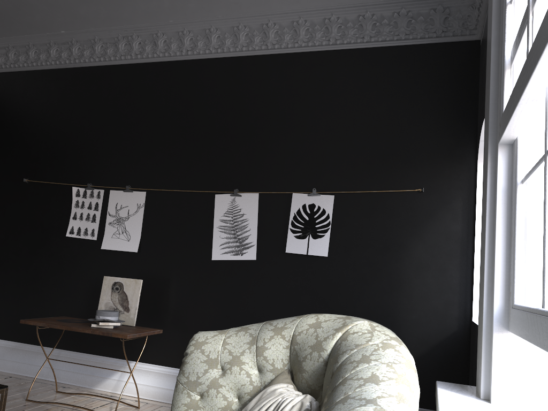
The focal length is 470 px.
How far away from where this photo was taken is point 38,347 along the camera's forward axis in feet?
16.9

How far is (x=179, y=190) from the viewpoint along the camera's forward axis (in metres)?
4.92

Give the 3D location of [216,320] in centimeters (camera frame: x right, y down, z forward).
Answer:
(-56, 102, 458)

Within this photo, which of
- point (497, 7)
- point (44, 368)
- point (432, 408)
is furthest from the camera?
point (44, 368)

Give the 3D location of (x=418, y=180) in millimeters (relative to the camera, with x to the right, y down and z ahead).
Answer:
(1277, -303, 4186)

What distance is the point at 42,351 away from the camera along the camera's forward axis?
513 centimetres

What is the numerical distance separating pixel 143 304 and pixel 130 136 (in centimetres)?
182

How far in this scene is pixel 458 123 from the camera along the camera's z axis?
163 inches

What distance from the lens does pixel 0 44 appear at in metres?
5.88

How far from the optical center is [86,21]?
5.26 meters

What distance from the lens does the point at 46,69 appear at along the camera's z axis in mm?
5714

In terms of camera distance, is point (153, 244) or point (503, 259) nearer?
point (503, 259)

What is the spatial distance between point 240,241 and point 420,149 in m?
1.88

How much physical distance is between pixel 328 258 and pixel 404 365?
8.37 ft

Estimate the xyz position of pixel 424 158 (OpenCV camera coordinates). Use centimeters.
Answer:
(133, -50, 420)

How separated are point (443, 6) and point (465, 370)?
3158mm

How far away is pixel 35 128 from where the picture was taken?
5637 millimetres

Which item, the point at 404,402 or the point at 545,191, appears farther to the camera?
the point at 404,402

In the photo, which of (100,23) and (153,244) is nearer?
(153,244)

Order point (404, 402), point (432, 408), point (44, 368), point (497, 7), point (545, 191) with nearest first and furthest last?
1. point (545, 191)
2. point (404, 402)
3. point (497, 7)
4. point (432, 408)
5. point (44, 368)

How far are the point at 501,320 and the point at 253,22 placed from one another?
13.1ft

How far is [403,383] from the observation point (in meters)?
1.63

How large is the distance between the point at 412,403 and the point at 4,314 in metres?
5.23
